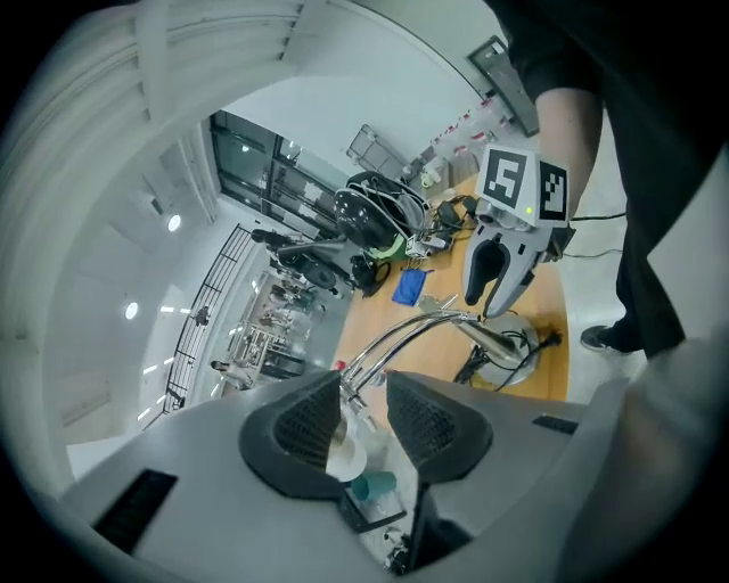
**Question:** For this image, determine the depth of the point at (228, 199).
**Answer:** The point at (228, 199) sits 399.8 centimeters from the camera.

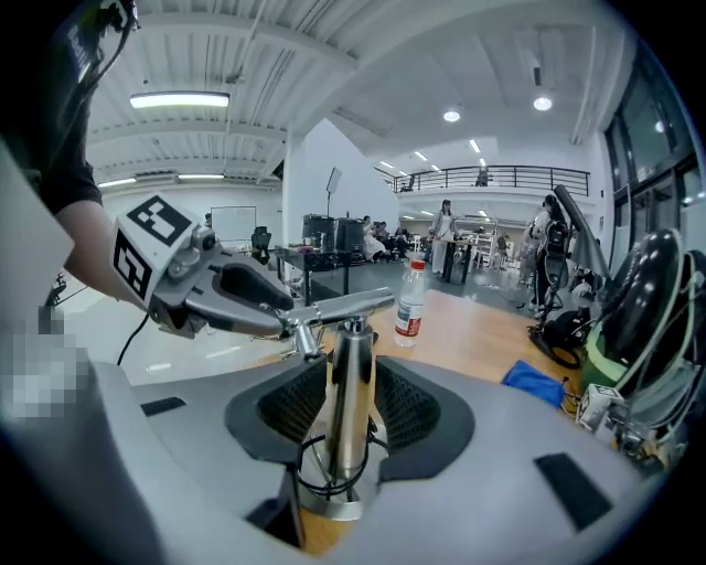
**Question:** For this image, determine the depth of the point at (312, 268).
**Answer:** The point at (312, 268) sits 144.2 centimeters from the camera.

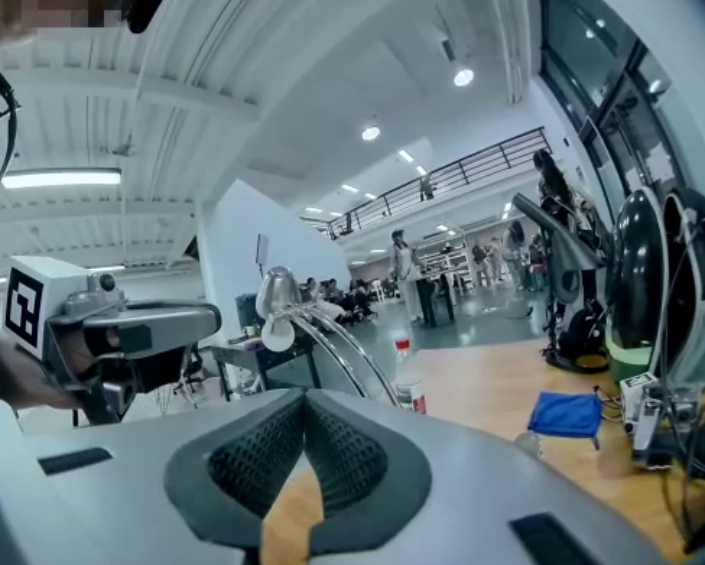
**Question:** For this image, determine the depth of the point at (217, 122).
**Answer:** The point at (217, 122) sits 150.8 centimeters from the camera.

